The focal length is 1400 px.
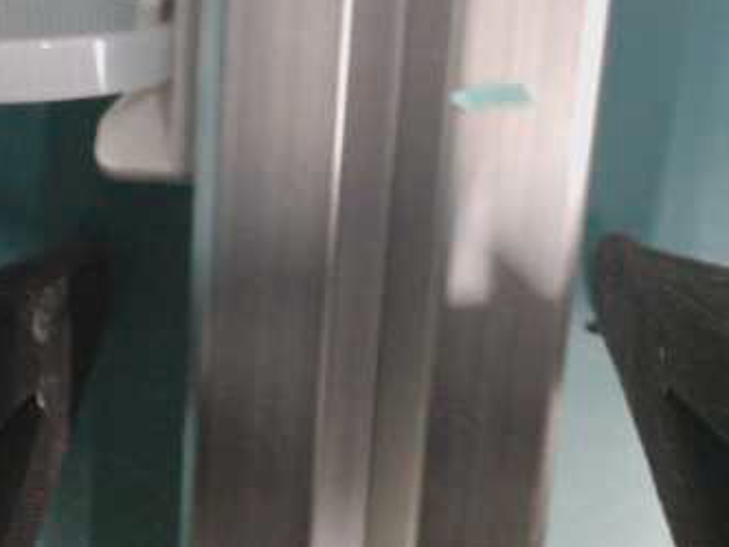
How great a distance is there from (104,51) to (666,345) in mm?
64

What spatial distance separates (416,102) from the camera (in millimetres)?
121

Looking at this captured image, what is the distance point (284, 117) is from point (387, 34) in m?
0.011

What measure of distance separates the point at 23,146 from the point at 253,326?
0.062m

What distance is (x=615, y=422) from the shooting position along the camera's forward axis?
17.5 centimetres

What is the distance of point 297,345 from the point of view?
110mm

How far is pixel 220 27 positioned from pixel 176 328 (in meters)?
0.066

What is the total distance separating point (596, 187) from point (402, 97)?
0.051 metres

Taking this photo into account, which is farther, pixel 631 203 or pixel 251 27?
pixel 631 203

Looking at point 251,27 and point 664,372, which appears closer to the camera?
point 251,27

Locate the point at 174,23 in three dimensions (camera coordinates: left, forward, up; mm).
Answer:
(17, 121, 22)

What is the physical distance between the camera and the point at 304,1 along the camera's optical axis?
0.103 metres

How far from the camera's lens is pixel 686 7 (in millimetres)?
159

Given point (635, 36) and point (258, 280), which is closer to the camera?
point (258, 280)

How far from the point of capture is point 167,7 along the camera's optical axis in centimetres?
12.2

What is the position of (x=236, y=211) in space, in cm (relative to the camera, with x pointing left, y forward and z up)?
(1.0, 11.4, 0.5)

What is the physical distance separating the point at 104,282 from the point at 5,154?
0.74 inches

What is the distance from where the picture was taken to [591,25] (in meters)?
0.105

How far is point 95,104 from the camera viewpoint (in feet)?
0.525

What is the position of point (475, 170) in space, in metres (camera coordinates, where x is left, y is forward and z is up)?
(-0.010, 0.124, 0.009)

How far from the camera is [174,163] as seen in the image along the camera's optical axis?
12.9cm
